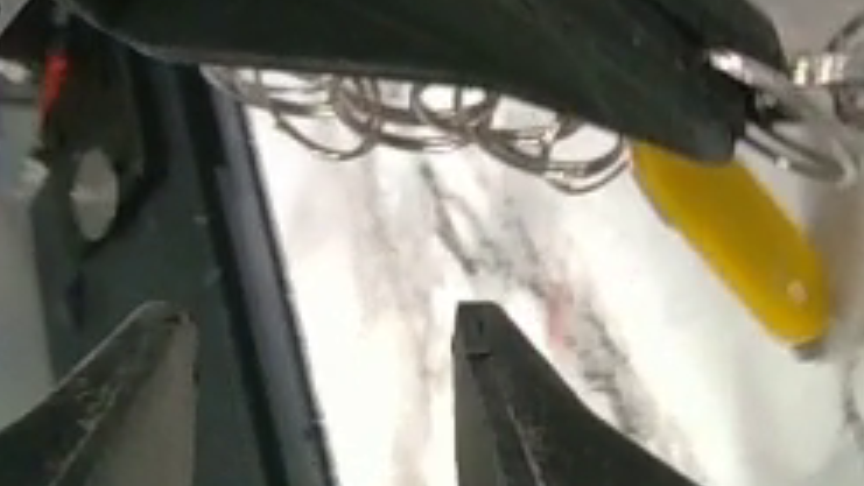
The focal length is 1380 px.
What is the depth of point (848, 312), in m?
0.210
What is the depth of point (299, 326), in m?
0.352
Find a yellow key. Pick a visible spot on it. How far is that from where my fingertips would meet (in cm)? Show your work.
Where the fingertips would meet: pixel (320, 329), depth ≈ 14.9 cm
Yellow key: pixel (711, 208), depth ≈ 19.6 cm
Ahead = object depth − fingertip depth = 19.6 − 14.9 = 4.7 cm
Right of the fingertips ≈ 5.4 cm
Down from the fingertips ≈ -1.1 cm
Distance = √(ahead² + right² + down²) = √(4.7² + 5.4² + (-1.1)²) = 7.2 cm
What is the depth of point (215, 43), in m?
0.162
